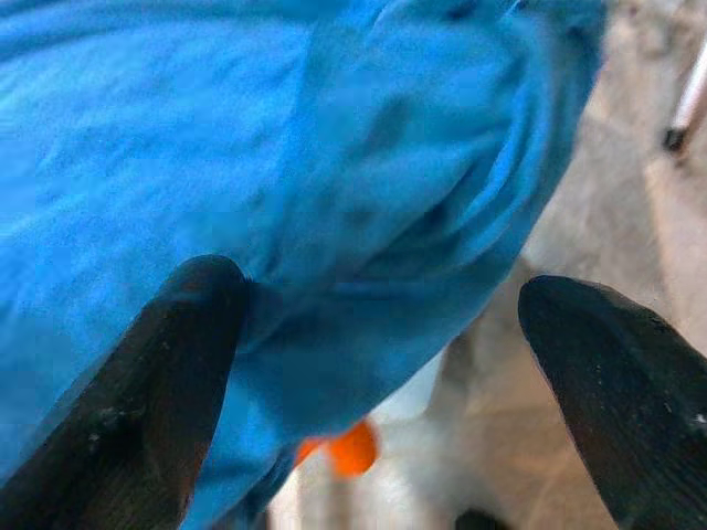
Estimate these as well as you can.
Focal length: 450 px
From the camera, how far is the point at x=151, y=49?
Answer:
It's 0.129 m away.
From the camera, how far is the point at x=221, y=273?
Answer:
It's 0.087 m away.
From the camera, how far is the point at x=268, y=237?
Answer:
It's 0.104 m away.
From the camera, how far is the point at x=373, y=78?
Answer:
It's 0.120 m away.
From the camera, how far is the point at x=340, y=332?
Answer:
It's 0.114 m away.
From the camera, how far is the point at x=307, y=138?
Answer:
It's 0.112 m away.
